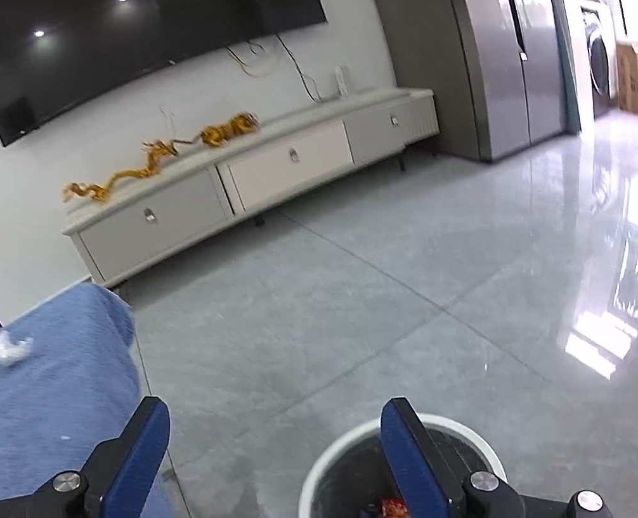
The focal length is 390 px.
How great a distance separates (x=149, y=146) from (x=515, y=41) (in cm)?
186.0

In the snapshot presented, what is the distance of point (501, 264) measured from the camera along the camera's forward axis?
1.144 m

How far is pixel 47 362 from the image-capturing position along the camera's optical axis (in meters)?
0.406

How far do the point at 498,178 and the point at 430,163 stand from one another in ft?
1.375

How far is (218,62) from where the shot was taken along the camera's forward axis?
5.149ft

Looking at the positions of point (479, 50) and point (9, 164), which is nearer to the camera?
point (9, 164)

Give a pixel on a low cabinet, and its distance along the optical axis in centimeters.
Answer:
[257,168], 155.5 centimeters

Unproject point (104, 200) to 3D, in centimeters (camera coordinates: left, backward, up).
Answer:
(82.7, -135.5, 24.9)

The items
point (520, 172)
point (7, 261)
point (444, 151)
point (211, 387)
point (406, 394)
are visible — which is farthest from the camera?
point (444, 151)

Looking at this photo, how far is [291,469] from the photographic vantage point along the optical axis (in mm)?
708

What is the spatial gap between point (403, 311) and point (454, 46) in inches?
53.35

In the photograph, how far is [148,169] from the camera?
1.479 m

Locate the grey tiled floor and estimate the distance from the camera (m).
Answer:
(409, 307), 1.074 m

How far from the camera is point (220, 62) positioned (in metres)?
1.578

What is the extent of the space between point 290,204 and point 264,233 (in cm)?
28.6

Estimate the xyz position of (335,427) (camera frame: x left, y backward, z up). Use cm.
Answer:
(-4.2, -78.3, -35.8)

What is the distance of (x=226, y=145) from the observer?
1.542 m

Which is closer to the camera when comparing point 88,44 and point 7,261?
point 88,44

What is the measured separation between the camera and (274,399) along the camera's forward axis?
88.7 cm
